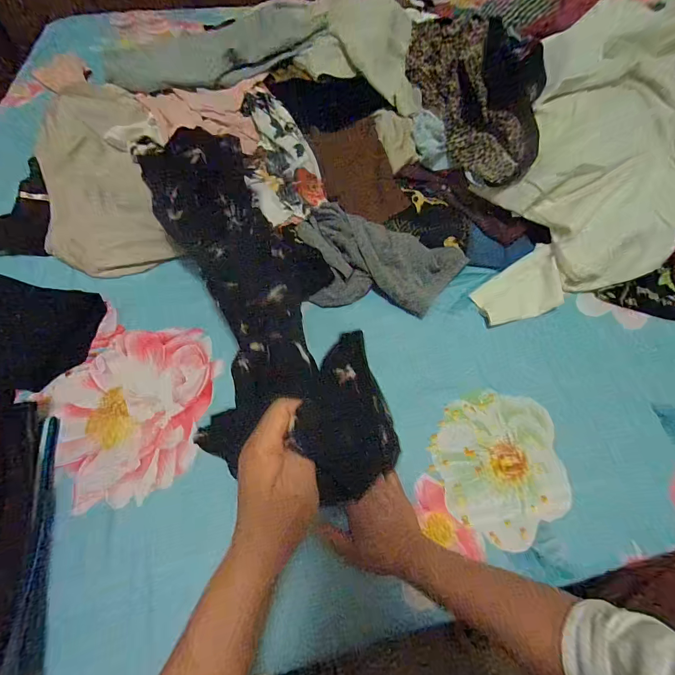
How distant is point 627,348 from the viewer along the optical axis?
1.872 feet

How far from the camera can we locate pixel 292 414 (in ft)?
0.830

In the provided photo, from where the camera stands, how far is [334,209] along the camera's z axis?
61.0 centimetres

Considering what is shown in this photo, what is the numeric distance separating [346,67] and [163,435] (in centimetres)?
79.4

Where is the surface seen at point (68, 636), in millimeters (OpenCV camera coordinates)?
(-271, 302, 368)

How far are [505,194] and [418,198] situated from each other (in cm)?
14.6

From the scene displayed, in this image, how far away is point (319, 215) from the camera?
613mm

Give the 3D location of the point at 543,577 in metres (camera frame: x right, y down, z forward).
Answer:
(0.233, 0.272, 0.412)

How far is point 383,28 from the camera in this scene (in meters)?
0.816

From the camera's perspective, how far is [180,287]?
0.597m

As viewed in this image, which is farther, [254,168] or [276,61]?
[276,61]

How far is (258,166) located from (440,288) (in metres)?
0.384

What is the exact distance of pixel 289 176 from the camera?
26.01 inches

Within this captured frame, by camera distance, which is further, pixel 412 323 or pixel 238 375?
pixel 412 323

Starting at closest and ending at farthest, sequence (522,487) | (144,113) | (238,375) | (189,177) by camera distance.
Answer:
(238,375)
(522,487)
(189,177)
(144,113)

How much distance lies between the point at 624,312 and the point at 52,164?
3.354 feet

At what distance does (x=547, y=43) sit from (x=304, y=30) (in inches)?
19.60

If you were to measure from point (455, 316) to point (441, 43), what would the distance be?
0.680 metres

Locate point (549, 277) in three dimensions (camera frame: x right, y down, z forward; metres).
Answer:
(0.344, -0.098, 0.591)

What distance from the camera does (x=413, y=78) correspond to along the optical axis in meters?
0.791

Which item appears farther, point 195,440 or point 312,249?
point 312,249

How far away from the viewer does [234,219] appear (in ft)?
1.841

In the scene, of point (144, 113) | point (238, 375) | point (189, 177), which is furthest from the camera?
point (144, 113)
